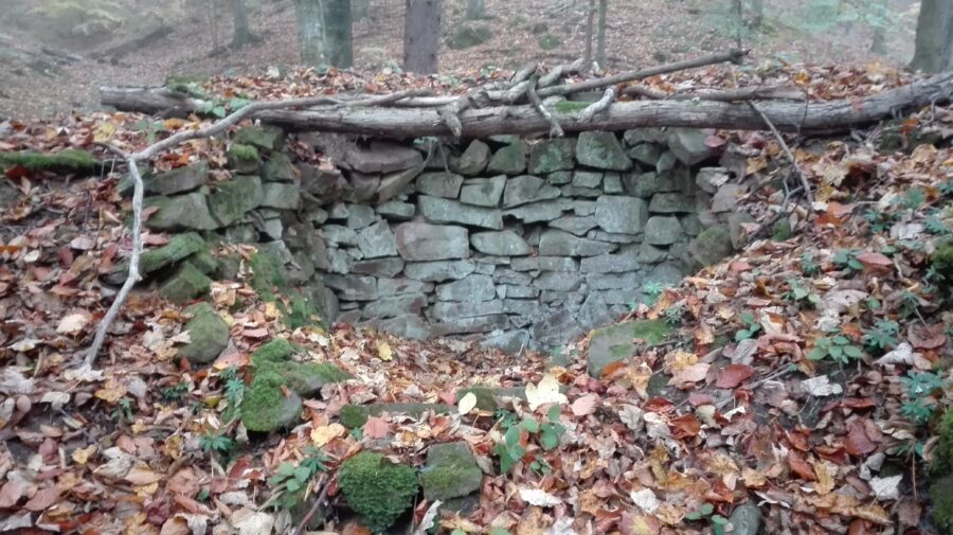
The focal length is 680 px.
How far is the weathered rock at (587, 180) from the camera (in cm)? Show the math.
Edge pixels: (572, 177), (601, 181)
Actual size ≈ 17.5 cm
Size in pixels = √((601 - 572)² + (181 - 177)²) = 29 px
Depth = focal length × actual size / size in pixels = 680 × 17.5 / 29 = 410.3 cm
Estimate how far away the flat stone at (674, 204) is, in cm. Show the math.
Edge pixels: (649, 203), (694, 203)
Actual size ≈ 23.6 cm
Size in pixels = 694 - 649 = 45 px
Depth = focal length × actual size / size in pixels = 680 × 23.6 / 45 = 356.6 cm
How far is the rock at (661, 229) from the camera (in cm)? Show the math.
Edge pixels: (643, 231), (683, 231)
Actual size ≈ 21.2 cm
Size in pixels = 683 - 643 = 40 px
Depth = focal length × actual size / size in pixels = 680 × 21.2 / 40 = 360.4 cm
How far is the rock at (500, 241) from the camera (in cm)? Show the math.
Edge pixels: (470, 243), (527, 243)
Actual size ≈ 29.2 cm
Size in pixels = 527 - 470 = 57 px
Depth = focal length × actual size / size in pixels = 680 × 29.2 / 57 = 348.4 cm
